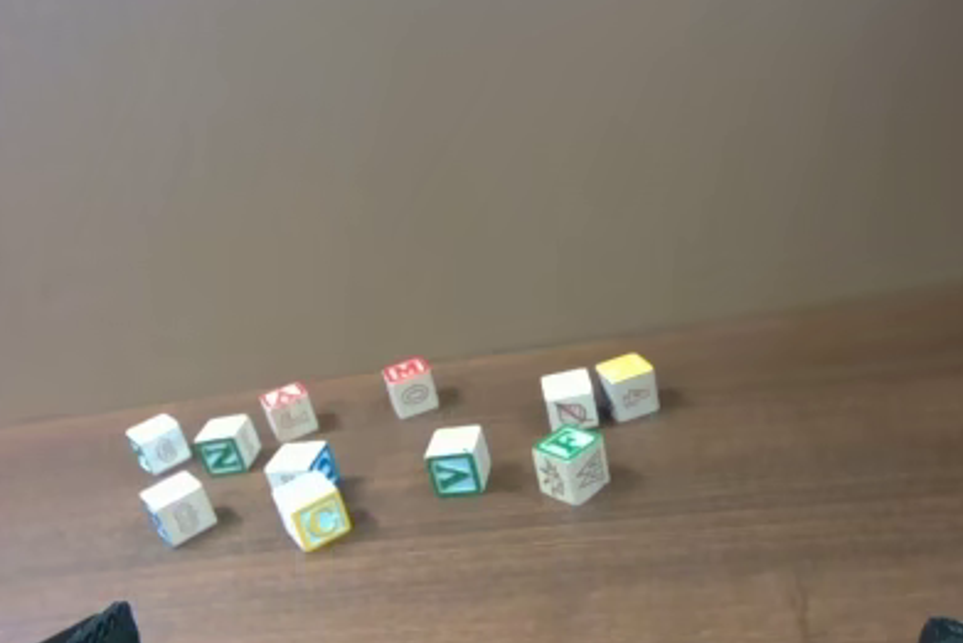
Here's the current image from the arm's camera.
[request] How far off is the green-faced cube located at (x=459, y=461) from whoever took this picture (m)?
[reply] Estimated at 0.461 metres.
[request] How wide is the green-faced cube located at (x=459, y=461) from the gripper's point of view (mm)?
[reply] It's about 36 millimetres across.
